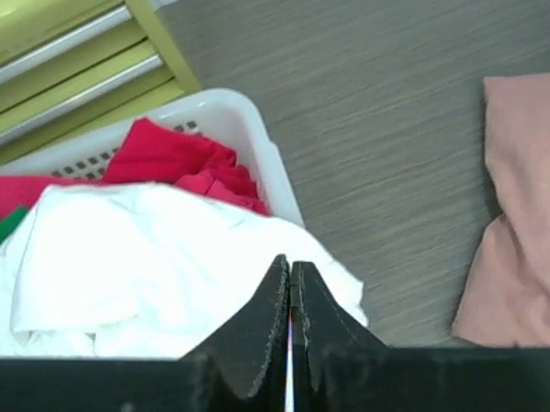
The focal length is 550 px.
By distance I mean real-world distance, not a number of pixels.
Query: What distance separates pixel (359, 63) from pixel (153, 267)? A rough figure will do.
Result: 30 cm.
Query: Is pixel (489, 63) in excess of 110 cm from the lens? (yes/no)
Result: No.
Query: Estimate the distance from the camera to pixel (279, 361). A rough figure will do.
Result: 8 cm.
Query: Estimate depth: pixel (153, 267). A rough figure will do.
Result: 33 cm.
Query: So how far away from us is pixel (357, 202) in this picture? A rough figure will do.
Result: 47 cm.
